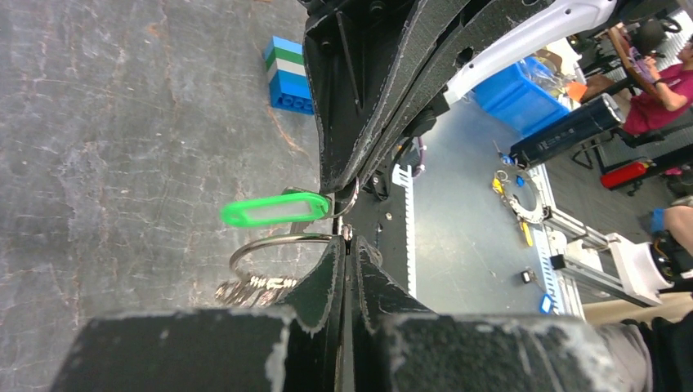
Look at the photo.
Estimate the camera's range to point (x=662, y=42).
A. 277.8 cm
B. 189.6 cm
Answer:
A
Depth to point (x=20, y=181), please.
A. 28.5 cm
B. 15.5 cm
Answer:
A
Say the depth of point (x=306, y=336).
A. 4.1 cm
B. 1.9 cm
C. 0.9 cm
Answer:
A
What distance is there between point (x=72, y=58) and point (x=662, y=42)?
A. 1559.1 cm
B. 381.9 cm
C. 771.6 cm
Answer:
B
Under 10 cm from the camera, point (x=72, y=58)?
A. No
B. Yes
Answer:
A
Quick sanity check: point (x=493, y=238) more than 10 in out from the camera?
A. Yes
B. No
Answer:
A
